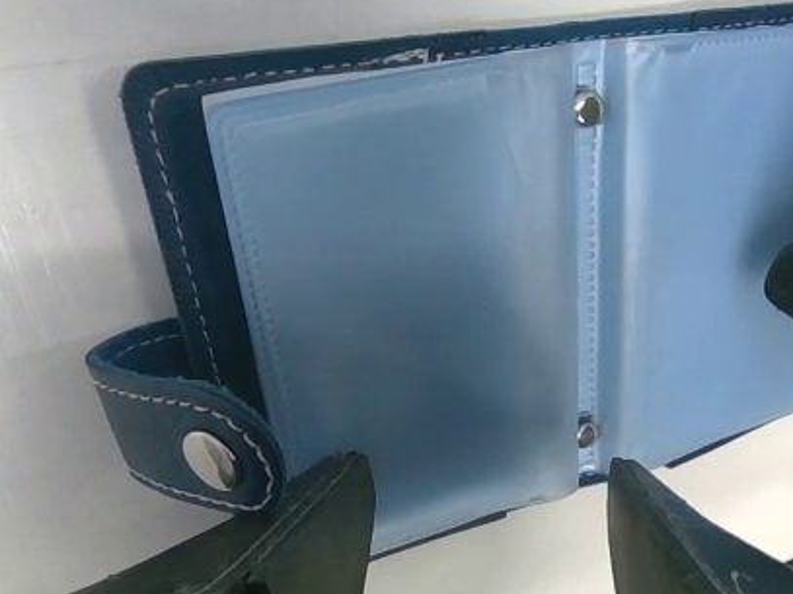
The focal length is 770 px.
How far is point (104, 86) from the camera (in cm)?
10.7
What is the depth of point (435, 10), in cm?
12.3
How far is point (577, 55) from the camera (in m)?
0.132
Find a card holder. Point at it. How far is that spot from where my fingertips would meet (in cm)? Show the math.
Where the fingertips would meet: at (483, 466), depth ~ 15.0 cm
Card holder: at (470, 259), depth ~ 13.8 cm
Forward = object depth - fingertip depth = 13.8 - 15.0 = -1.2 cm
Right of the fingertips ~ -0.2 cm
Down from the fingertips ~ -3.8 cm
Total distance = sqrt(forward**2 + right**2 + down**2) = sqrt((-1.2)**2 + (-0.2)**2 + (-3.8)**2) = 4.0 cm
